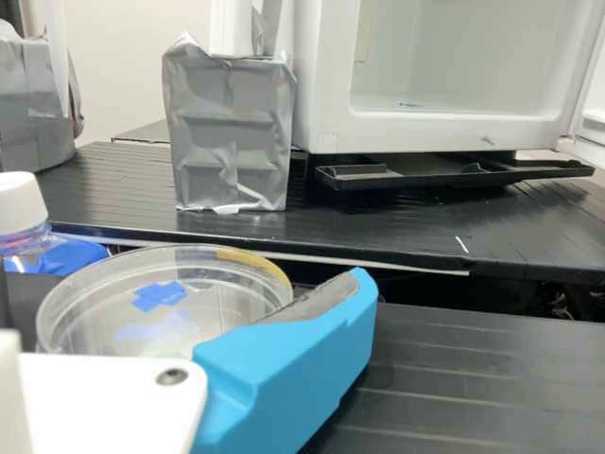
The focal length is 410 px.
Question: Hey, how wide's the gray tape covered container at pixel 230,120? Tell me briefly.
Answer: Edge to edge, the gray tape covered container at pixel 230,120 spans 89 mm.

